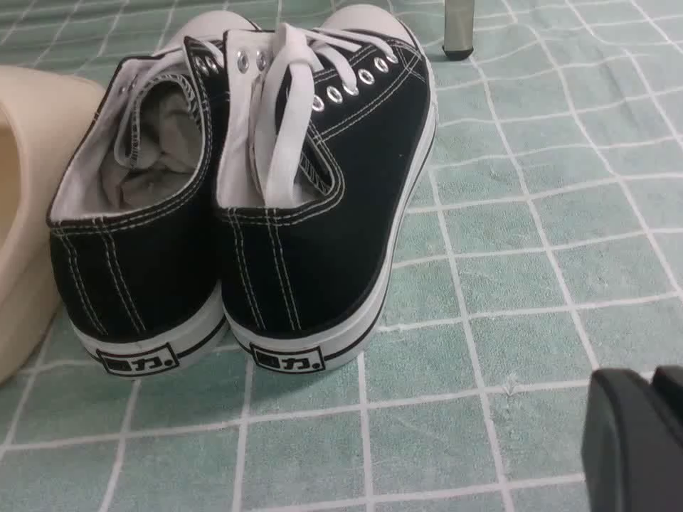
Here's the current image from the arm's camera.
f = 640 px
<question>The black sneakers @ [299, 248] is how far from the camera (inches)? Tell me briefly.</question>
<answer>About 9.1 inches from the camera.</answer>
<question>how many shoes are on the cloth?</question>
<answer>two shoes</answer>
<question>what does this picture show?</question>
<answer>it shows a pair of black and white low-top sneakers on a green checked cloth, next to a cream-colored object.</answer>
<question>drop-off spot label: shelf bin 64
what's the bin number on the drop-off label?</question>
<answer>the drop-off label says bin 64.</answer>
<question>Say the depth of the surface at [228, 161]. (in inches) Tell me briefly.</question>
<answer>Maybe 9.7 inches.</answer>
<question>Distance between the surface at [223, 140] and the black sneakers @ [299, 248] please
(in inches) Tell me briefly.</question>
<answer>My estimate is 2.5 inches.</answer>
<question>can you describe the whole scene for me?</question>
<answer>a pair of black canvas sneakers with white laces and white soles sits on a green cloth with a white grid pattern. a cream-colored rounded object is partly visible at the left edge, and a short metallic post stands near the top. a dark piece, likely part of the gripper, pokes in at the lower right.</answer>
